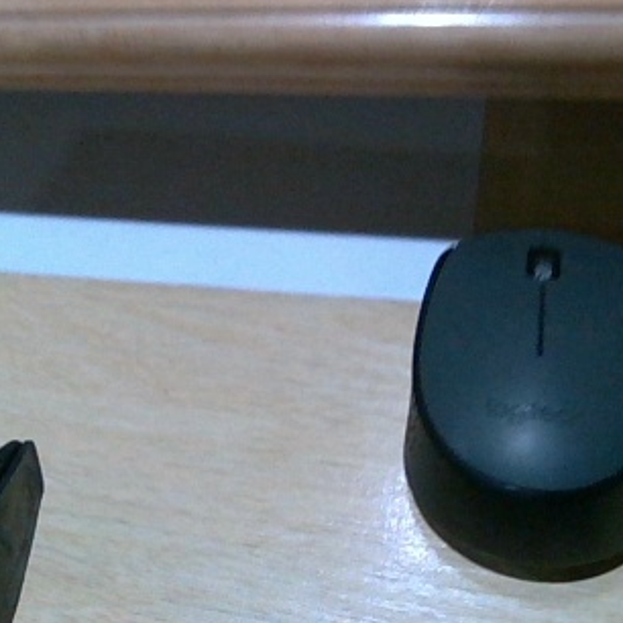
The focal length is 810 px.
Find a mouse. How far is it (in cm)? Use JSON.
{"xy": [542, 371], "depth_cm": 18.0}
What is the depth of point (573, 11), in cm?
17.3
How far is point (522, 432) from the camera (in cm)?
17.1
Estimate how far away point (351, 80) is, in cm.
19.4
